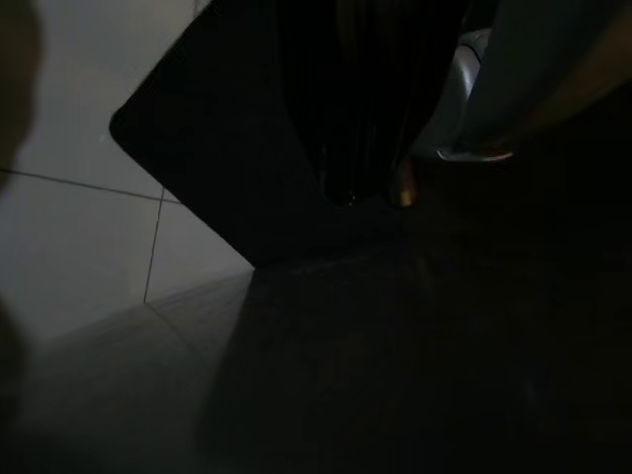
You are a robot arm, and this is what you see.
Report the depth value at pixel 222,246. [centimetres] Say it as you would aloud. sixty-seven centimetres
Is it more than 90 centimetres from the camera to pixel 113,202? nope
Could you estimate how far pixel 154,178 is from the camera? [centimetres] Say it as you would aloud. sixty-three centimetres
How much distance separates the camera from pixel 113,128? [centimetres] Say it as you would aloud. sixty-two centimetres
